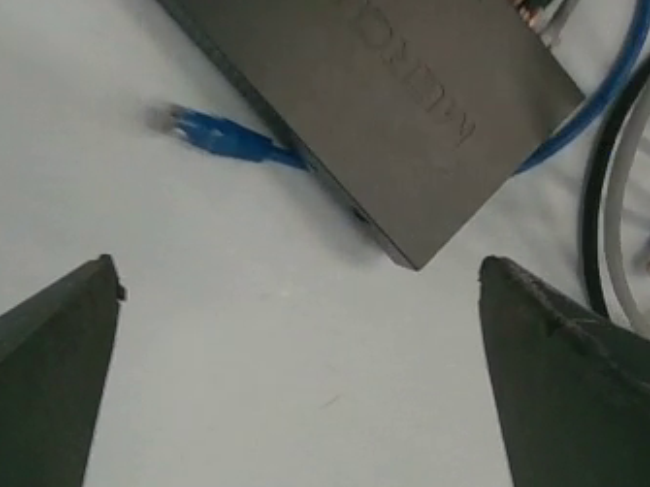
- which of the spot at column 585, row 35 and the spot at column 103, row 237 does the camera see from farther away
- The spot at column 585, row 35.
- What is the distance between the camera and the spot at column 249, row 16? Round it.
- 10 inches.
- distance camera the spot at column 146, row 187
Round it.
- 11 inches.
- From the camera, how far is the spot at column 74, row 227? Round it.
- 11 inches.
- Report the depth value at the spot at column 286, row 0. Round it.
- 10 inches.
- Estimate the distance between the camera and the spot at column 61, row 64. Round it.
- 10 inches.
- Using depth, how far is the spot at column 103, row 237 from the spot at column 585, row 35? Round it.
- 9 inches.
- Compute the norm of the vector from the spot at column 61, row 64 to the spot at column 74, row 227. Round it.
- 2 inches.
